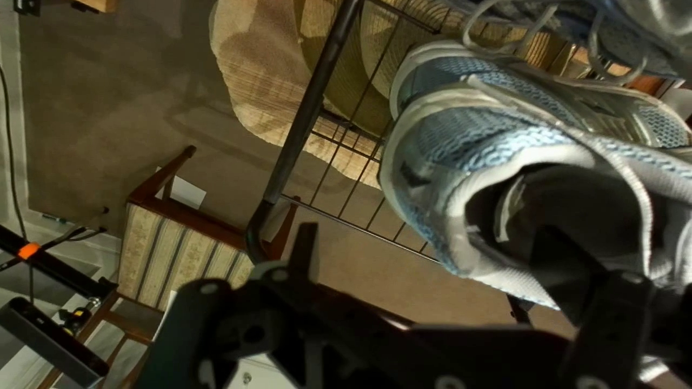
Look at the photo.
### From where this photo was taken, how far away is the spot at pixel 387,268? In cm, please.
Close to 175.5 cm.

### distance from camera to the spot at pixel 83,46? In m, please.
Around 1.376 m.

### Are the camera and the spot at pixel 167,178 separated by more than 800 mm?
yes

